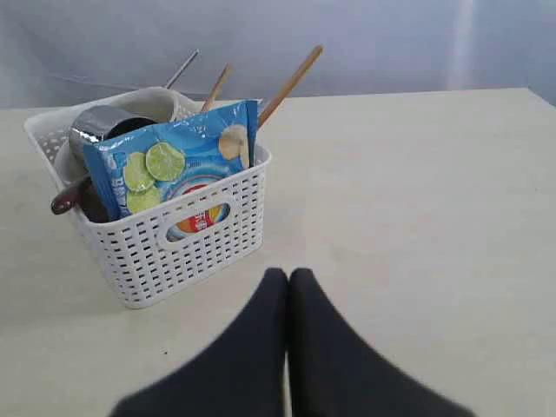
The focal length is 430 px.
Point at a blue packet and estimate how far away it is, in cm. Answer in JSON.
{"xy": [153, 164], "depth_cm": 29.4}
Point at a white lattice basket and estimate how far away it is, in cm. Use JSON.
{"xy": [145, 267], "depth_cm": 31.0}
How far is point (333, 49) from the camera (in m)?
0.91
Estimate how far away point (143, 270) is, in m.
0.31
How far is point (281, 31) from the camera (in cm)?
89.1
